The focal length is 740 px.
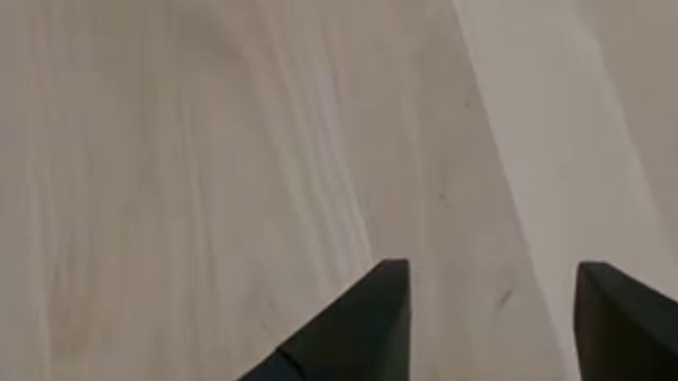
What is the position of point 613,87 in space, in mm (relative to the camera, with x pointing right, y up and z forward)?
(97, 36, 248)

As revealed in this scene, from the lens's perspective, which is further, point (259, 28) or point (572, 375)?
point (259, 28)

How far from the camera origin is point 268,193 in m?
0.235

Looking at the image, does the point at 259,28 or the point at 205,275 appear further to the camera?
the point at 259,28

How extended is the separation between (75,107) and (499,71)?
0.461 ft

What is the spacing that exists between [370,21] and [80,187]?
109mm

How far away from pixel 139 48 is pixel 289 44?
4.9 cm

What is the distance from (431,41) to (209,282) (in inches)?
4.32

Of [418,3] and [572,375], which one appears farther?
[418,3]

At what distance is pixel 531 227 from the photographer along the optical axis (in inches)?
9.08

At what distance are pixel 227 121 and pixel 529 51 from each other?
107 mm

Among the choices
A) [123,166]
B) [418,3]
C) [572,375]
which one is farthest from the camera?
[418,3]

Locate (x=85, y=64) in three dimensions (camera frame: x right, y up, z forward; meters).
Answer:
(-0.082, 0.042, 0.251)

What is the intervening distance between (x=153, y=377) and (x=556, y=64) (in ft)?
0.539

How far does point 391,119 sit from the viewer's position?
24.4cm

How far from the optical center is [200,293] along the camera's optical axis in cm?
22.5

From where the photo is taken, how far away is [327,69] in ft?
0.821

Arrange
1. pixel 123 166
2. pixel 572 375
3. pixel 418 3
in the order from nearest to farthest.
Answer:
pixel 572 375 → pixel 123 166 → pixel 418 3

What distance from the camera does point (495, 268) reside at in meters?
0.226

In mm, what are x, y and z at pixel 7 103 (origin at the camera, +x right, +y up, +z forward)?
(-104, 28, 246)

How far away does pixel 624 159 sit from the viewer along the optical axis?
238 millimetres

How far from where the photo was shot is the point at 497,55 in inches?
9.94

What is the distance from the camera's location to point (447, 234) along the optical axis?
0.755ft
